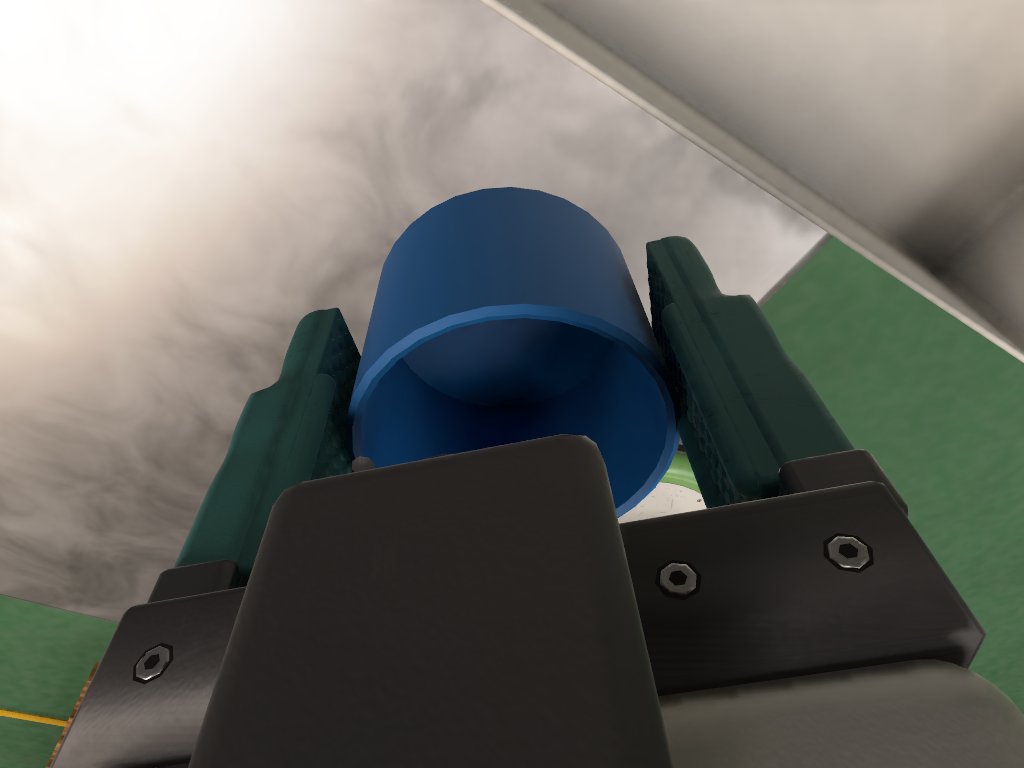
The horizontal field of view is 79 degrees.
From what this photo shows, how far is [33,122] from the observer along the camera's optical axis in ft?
0.91

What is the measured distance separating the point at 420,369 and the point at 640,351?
0.08 metres

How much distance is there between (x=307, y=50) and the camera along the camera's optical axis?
0.26 m

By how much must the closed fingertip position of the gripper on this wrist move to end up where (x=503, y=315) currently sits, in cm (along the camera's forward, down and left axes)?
(-4.5, 0.3, -0.1)

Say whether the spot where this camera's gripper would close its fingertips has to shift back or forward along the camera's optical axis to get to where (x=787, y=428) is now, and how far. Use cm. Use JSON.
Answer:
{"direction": "back", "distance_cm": 6.6}

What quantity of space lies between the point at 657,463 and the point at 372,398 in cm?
6.8

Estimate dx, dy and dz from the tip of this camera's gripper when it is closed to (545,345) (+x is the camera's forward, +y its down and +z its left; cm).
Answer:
(2.3, 0.5, -1.3)

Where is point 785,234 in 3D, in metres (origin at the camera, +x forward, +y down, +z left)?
(0.330, -0.079, -0.145)

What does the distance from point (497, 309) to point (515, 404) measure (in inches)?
3.34

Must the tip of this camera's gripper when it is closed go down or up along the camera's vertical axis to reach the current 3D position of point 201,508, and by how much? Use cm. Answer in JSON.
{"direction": "down", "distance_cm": 3.7}

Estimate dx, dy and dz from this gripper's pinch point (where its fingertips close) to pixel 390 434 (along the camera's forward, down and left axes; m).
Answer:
(-0.001, 0.028, 0.028)

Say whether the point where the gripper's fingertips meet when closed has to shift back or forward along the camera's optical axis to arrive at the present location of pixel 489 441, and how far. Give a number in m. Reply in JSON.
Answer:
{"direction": "forward", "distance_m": 0.025}

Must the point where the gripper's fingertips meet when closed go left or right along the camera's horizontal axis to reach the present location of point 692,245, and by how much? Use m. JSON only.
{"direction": "right", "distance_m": 0.043}

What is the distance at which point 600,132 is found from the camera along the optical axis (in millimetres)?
292

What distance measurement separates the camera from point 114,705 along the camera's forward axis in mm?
69

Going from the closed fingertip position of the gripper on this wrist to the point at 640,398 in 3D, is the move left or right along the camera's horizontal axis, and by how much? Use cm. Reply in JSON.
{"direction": "right", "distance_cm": 3.5}

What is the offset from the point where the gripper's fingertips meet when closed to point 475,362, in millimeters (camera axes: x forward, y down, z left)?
(26, 9, 8)

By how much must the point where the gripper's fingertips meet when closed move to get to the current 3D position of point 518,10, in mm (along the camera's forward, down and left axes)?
(30, -97, -5)

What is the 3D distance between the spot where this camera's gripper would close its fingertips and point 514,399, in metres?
0.04

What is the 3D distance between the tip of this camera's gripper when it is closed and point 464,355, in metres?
0.03
